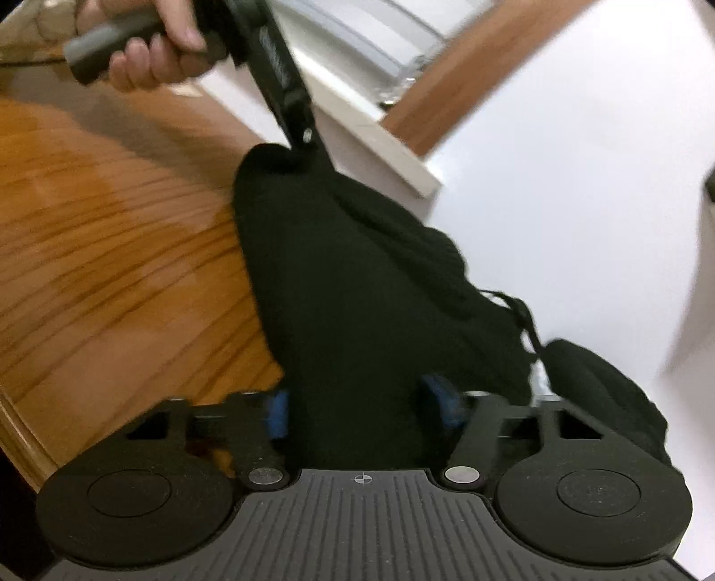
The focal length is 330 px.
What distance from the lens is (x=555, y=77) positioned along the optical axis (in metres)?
0.310

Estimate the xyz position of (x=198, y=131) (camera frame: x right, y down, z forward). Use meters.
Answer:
(-0.174, -0.176, 0.291)

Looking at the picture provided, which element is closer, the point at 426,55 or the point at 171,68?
the point at 171,68

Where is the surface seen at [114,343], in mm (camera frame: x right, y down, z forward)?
(-103, 19, 110)

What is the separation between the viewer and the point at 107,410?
0.091 m

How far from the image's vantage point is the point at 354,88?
0.450 meters

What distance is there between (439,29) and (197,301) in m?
0.489

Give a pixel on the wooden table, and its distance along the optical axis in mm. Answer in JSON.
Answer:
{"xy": [112, 268], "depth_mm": 130}

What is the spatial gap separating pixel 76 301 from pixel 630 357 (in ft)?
2.262

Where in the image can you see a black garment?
(358,291)

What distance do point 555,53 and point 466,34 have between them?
121 mm

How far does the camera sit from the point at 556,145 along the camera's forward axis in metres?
0.350

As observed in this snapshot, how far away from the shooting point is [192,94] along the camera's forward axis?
354 mm

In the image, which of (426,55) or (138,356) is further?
(426,55)

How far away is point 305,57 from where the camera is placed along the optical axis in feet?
1.419

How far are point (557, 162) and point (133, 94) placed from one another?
51.3 cm

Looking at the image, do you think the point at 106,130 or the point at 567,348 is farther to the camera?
the point at 567,348

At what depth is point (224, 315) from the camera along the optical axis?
0.554 feet

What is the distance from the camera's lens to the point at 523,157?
1.204ft
